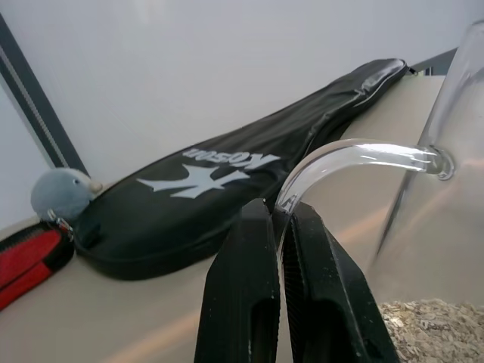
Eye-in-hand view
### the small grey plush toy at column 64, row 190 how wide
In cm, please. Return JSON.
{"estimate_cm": 6.9}

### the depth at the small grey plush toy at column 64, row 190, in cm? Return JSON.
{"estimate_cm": 34.2}

